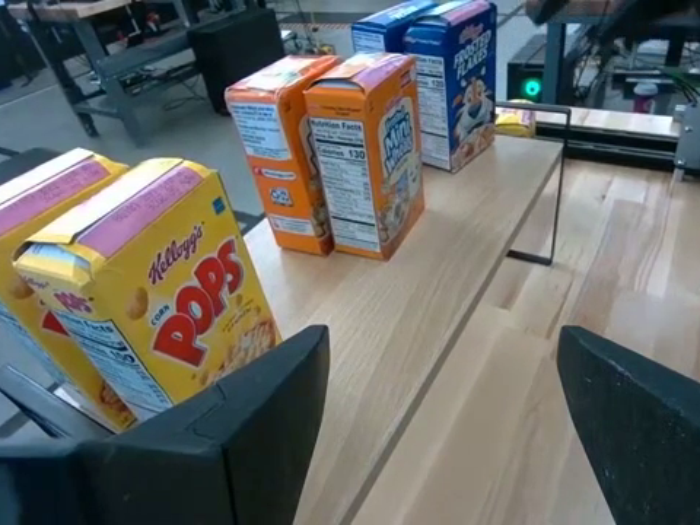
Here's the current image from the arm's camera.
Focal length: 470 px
How long does the orange cereal box seen at (363, 95) measure from end to end in centimetres? Round it.
=> 13
Which is nearer to us in this shot, the yellow box seen at (136, 267) or the orange cereal box seen at (363, 95)?
=> yellow box
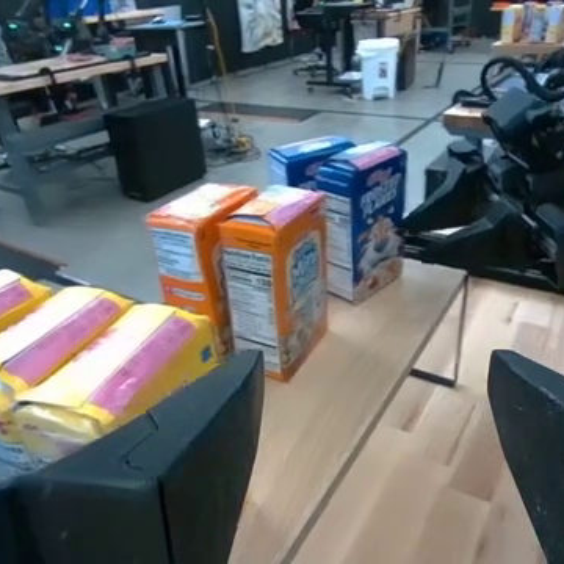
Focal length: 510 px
How long does the orange box seen at (273, 234) measure from end to end in centimetres? Round it.
=> 13
Which is nearer to us in this shot, the blue box seen at (362, 174) or the orange box seen at (273, 234)?
=> orange box
